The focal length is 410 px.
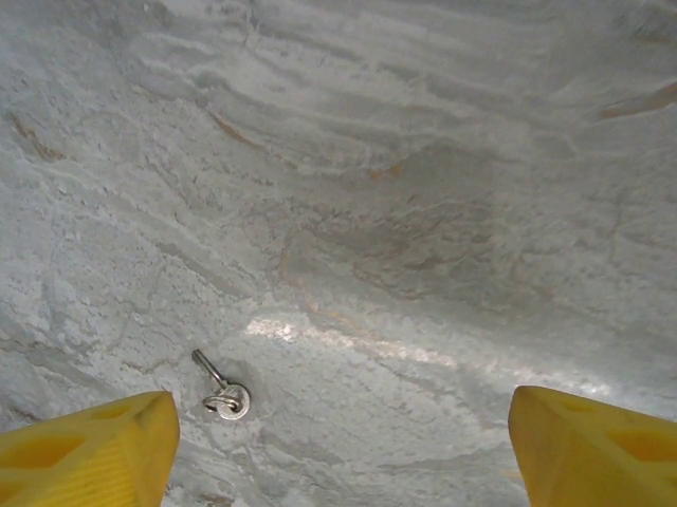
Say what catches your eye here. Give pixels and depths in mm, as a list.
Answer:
- key [222,389]: 177 mm

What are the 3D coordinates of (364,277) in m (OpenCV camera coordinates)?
(0.009, 0.009, 0.154)

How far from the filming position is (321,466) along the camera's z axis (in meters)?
0.172

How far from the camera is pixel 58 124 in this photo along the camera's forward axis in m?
0.178

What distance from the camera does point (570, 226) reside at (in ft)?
0.437

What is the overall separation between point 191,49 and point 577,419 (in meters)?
0.169

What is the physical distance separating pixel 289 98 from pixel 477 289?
0.315 ft

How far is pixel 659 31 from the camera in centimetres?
11.9

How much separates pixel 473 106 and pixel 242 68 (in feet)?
0.277

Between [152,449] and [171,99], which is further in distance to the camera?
[171,99]

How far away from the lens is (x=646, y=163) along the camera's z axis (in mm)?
125

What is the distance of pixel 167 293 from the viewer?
0.178m

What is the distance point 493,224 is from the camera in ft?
0.457

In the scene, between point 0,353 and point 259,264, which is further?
point 0,353

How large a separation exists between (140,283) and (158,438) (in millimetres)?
110

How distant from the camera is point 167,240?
17.3 centimetres

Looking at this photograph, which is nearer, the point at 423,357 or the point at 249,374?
the point at 423,357

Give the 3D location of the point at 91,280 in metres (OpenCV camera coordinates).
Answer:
(-0.113, 0.012, 0.187)
